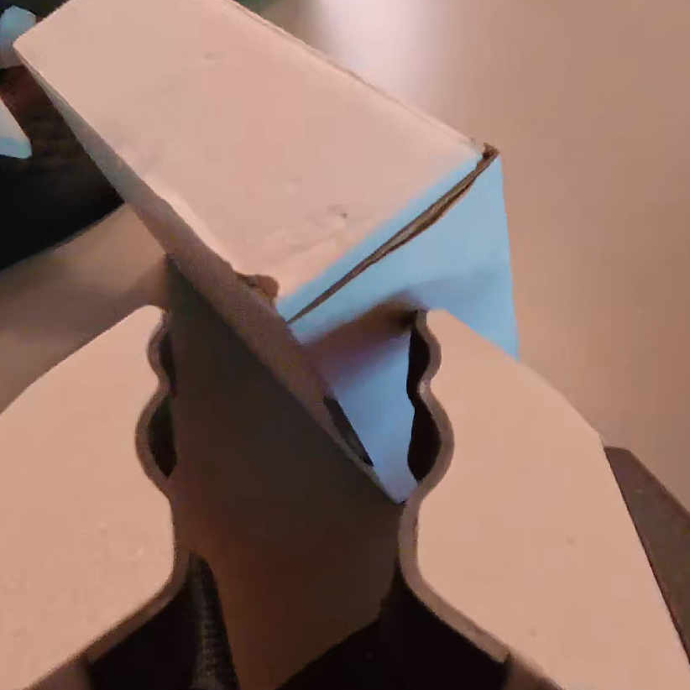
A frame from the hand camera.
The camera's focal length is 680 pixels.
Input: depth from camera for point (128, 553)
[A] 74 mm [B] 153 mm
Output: A
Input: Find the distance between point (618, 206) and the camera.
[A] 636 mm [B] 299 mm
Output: B
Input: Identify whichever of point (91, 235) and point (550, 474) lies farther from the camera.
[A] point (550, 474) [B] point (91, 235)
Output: B
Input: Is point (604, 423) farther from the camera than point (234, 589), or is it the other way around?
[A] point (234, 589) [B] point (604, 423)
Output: B
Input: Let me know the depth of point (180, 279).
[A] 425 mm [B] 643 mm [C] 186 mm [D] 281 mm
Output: D
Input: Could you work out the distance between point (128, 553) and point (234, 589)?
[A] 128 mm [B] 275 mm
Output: A
